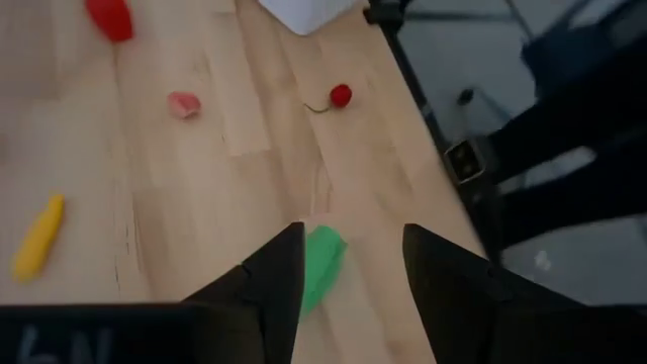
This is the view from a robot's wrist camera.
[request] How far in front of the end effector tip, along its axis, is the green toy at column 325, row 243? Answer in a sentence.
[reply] The green toy at column 325, row 243 is 0.154 m ahead.
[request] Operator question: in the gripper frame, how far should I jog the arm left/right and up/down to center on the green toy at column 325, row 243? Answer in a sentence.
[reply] It's 0.011 m left and 0.089 m down.
